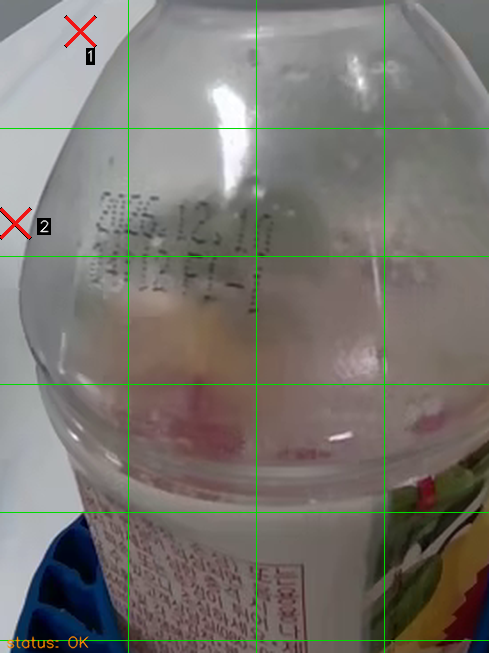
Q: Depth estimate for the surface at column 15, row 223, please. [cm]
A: 68.8
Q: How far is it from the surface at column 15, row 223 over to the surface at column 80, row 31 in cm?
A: 24.6
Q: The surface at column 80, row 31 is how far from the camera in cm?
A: 77.3
